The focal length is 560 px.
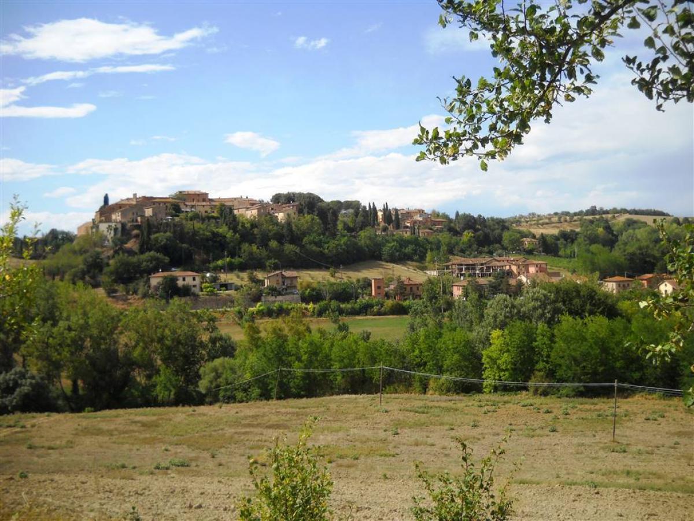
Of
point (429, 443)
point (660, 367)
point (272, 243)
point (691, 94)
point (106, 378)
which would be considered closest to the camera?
point (691, 94)

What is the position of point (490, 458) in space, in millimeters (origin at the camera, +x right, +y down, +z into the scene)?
(1021, 1403, 3955)

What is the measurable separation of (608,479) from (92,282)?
4538 cm

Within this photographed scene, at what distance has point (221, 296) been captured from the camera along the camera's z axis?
54.2 metres

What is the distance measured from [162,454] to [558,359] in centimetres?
1858

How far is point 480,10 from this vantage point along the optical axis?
3.12m

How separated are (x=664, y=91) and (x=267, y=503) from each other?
3.42m

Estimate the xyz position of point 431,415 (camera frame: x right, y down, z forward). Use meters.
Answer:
(3.29, 6.00, 21.59)

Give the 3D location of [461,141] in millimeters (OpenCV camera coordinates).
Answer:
(677, -701, 3285)

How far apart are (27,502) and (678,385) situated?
2496 cm

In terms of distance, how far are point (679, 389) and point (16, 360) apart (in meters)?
31.8

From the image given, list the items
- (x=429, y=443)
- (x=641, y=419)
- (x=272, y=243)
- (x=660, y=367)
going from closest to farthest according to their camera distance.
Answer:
(x=429, y=443)
(x=641, y=419)
(x=660, y=367)
(x=272, y=243)

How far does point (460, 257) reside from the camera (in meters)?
76.2

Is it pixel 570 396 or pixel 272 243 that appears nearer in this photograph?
pixel 570 396

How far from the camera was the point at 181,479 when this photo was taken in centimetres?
1244

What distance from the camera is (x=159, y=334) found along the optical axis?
1233 inches

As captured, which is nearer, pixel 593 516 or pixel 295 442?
pixel 593 516

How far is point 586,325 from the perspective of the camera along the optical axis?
2919 centimetres

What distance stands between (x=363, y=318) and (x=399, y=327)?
6.59 m

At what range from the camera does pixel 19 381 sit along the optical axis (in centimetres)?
2588

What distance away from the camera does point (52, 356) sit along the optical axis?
27.9m

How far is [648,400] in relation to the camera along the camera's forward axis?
23.6m

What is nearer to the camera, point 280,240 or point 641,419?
point 641,419
